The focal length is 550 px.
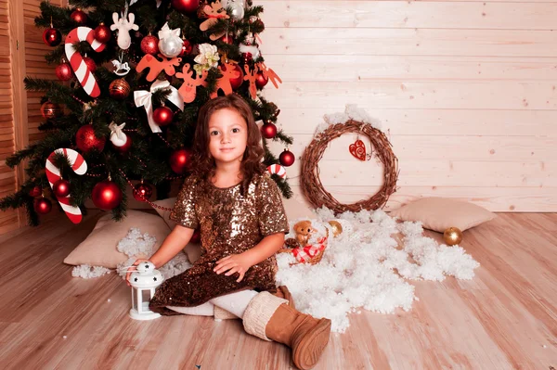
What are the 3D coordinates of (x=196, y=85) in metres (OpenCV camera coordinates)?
(-0.31, -0.37, 2.07)

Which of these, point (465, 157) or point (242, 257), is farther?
point (465, 157)

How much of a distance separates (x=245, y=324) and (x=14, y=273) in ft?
3.42

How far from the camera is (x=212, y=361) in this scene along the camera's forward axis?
1.46m

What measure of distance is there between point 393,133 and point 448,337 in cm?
166

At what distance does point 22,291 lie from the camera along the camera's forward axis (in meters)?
1.92

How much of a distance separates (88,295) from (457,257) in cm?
143

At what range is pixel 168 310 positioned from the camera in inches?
68.2

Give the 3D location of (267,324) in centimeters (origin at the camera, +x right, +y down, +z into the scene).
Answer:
(-3, 39, 155)

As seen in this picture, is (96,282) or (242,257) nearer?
(242,257)

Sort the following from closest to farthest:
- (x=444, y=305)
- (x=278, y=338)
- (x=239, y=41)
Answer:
(x=278, y=338) < (x=444, y=305) < (x=239, y=41)

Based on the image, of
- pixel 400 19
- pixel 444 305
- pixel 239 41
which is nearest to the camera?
pixel 444 305

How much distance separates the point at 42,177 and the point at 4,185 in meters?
0.64

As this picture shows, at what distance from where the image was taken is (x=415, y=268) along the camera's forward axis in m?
2.17

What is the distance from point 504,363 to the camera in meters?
1.46

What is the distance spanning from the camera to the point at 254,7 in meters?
2.36

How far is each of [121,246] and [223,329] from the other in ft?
2.40

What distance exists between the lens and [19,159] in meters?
2.07

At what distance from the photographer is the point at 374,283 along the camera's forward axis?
196cm

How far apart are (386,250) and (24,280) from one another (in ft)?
4.68

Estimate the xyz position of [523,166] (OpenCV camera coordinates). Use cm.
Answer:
(139, -11, 313)

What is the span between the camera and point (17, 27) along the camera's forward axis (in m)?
2.58

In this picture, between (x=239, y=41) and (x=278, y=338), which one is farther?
(x=239, y=41)
